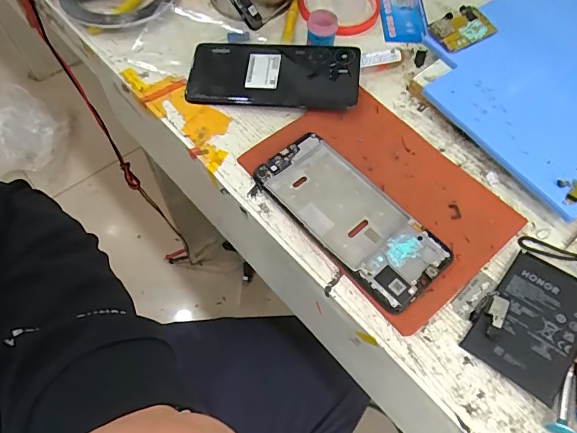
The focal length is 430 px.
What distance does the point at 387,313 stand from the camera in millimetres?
314

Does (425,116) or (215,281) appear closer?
(425,116)

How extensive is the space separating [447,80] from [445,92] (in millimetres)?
17

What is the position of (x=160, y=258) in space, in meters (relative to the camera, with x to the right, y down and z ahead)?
(-0.354, 0.115, 1.188)

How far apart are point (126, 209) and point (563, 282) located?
44.07 inches

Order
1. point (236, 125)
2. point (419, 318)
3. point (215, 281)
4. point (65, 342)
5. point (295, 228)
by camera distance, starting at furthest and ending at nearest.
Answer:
1. point (215, 281)
2. point (236, 125)
3. point (295, 228)
4. point (419, 318)
5. point (65, 342)

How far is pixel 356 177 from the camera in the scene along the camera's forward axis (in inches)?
14.48

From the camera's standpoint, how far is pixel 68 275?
24.3 centimetres

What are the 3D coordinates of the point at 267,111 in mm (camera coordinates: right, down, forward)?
(-19, -99, 404)

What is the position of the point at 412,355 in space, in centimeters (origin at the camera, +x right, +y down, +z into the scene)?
(8.9, 10.0, 30.7)

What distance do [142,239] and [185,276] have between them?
0.527 ft

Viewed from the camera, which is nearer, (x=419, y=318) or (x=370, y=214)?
(x=419, y=318)

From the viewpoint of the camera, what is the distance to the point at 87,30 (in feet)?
1.481

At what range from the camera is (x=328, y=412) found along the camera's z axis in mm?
539

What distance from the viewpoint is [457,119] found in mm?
388

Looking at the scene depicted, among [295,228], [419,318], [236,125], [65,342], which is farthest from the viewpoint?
[236,125]

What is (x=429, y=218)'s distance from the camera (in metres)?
0.353

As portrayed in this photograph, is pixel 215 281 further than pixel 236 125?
Yes

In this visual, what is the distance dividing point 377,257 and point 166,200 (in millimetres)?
622

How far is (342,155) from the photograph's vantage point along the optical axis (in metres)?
0.387

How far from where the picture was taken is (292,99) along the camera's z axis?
0.401 meters

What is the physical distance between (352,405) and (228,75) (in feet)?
1.417

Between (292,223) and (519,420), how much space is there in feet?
0.689
